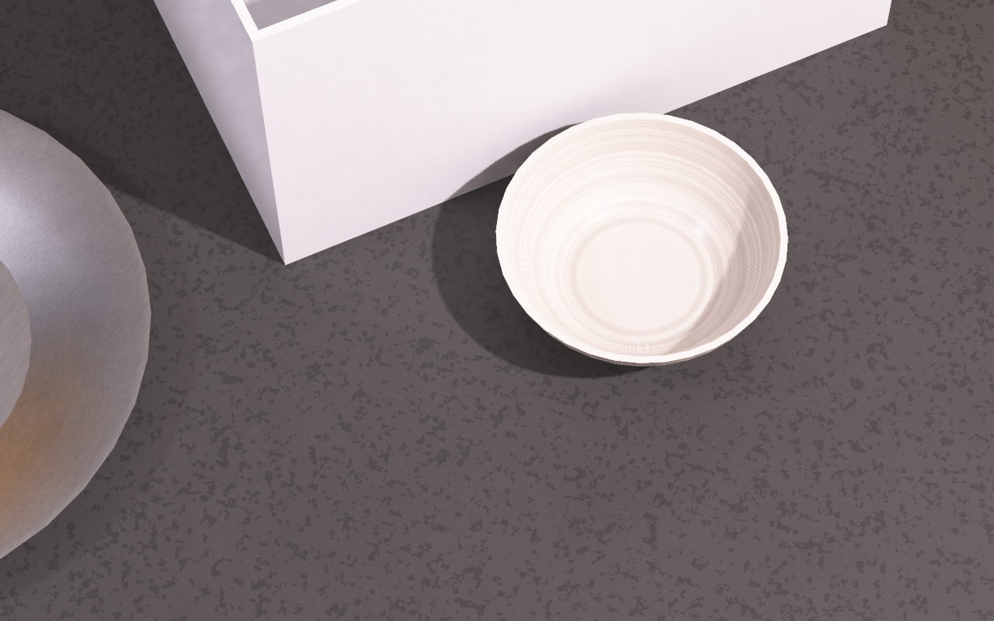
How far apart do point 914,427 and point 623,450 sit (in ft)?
0.405

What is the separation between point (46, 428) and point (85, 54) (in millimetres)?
197

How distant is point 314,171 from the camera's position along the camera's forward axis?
1.165m

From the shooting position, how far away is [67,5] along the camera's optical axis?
1.286 metres

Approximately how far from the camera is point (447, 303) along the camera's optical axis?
1207 mm

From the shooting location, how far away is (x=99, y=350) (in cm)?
118.1

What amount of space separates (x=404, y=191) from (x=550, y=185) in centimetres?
6.4

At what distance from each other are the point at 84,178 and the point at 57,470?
0.140m

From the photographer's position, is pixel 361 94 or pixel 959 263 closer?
pixel 361 94

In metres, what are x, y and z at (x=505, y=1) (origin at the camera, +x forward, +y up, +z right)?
(1.123, 0.125, 0.004)

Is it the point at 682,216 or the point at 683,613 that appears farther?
the point at 682,216

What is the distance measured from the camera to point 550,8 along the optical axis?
114.2 centimetres

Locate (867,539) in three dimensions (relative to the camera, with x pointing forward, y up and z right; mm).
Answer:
(1150, -95, 153)

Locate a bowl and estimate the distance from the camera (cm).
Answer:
(641,238), 121.8 cm

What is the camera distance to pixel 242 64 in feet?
3.651

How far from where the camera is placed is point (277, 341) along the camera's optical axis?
119.8 cm

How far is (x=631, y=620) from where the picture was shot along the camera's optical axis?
1133 mm

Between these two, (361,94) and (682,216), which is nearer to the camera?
(361,94)
